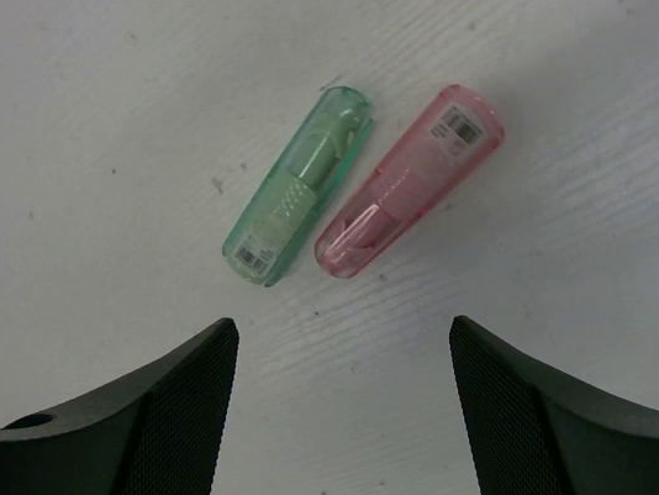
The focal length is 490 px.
* **camera-to-point <75, 442> distance:** 0.07 metres
* **point <80, 62> depth from viewpoint:** 0.20 metres
* **point <284, 103> distance to camera:** 0.19 metres
* **point <109, 228> range from camera:** 0.22 metres
* **3D distance between point <75, 442> and point <80, 62>:** 0.18 metres
* **farther from viewpoint point <100, 57> vs point <546, 1>:** point <100, 57>
* **3D dist point <100, 57> to point <109, 228>:** 0.07 metres
* **point <233, 469>–point <284, 103> distance:** 0.18 metres
